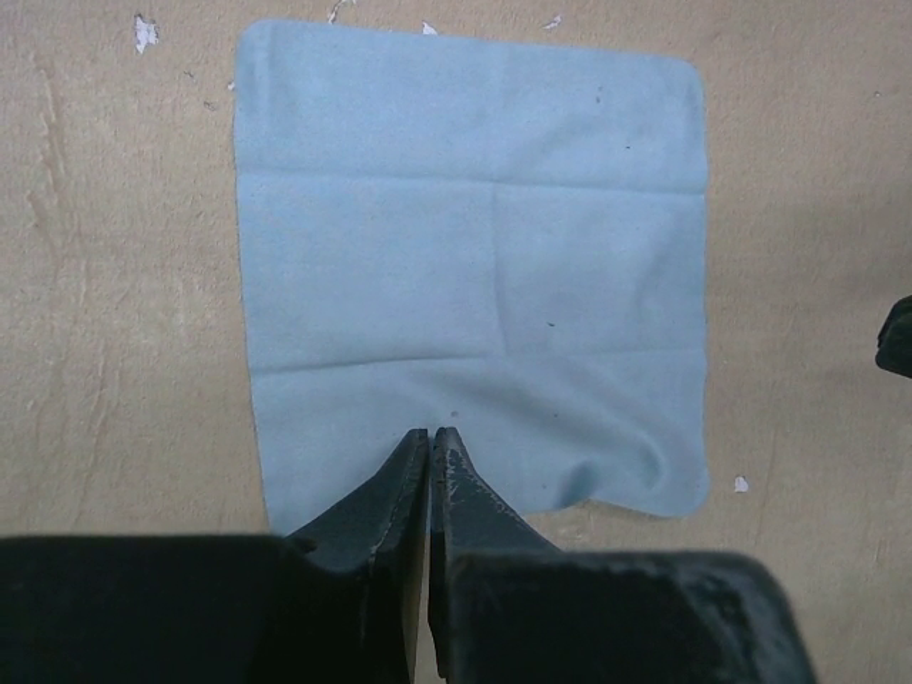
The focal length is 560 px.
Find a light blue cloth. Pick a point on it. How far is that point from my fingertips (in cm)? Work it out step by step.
Where the fingertips would meet: at (432, 440), depth ≈ 14.8 cm
Light blue cloth: at (473, 214), depth ≈ 15.5 cm
Forward = object depth − fingertip depth = 15.5 − 14.8 = 0.7 cm
Right of the fingertips ≈ 1.1 cm
Down from the fingertips ≈ -6.2 cm
Distance = √(forward² + right² + down²) = √(0.7² + 1.1² + (-6.2)²) = 6.3 cm
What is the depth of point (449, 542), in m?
0.078
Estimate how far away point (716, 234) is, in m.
0.174
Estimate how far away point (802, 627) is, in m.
0.186
